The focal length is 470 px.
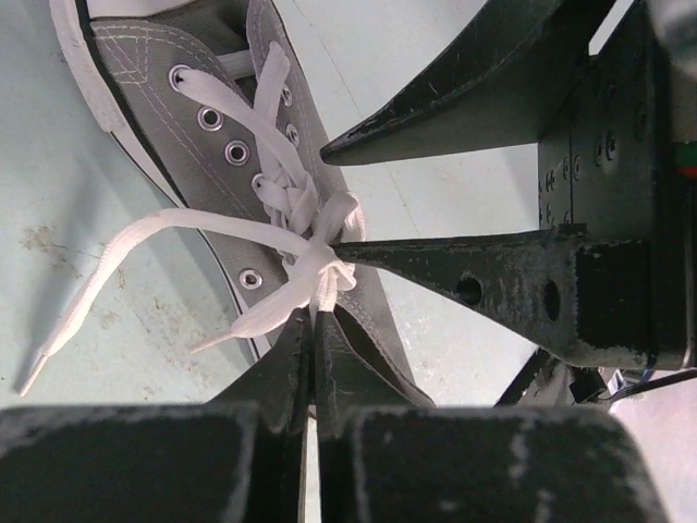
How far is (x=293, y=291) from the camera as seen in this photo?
15.6 centimetres

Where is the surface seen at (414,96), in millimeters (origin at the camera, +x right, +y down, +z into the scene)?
(19, -47, 135)

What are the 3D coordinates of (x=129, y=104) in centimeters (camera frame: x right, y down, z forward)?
(-7.8, -5.6, 16.1)

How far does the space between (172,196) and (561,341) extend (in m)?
0.155

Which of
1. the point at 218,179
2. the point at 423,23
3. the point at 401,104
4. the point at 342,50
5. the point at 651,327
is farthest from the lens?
the point at 423,23

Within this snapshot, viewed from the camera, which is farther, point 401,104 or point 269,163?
point 269,163

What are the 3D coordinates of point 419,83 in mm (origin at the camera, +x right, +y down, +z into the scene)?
(20, -50, 134)

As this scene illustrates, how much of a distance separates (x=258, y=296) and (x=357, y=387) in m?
0.109

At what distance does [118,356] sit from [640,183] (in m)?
0.192

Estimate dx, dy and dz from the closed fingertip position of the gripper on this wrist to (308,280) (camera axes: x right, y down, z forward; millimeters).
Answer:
(-2, -12, 7)

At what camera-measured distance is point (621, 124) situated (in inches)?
3.63

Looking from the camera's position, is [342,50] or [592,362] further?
[342,50]

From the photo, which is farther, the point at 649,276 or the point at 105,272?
the point at 105,272

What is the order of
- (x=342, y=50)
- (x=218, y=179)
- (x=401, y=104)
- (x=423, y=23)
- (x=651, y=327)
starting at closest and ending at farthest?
(x=651, y=327), (x=401, y=104), (x=218, y=179), (x=342, y=50), (x=423, y=23)

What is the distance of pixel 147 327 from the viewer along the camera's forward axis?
200mm

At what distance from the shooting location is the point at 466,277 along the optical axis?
0.399 ft

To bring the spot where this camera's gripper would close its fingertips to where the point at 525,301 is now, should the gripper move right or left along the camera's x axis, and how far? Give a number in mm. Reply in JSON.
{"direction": "right", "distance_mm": 48}

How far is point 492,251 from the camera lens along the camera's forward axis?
0.369 ft

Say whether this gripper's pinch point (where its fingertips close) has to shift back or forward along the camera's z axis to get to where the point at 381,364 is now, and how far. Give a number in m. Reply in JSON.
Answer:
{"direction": "forward", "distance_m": 0.056}

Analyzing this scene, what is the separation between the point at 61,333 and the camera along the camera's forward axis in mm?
178

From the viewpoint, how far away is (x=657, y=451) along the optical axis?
1.871 ft

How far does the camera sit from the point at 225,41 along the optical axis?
17.2cm

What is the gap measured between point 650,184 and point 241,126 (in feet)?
0.454

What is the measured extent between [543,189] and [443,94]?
56mm

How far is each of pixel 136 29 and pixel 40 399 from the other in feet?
0.469

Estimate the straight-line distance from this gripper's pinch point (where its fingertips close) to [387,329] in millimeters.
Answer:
77

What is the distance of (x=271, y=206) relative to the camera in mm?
176
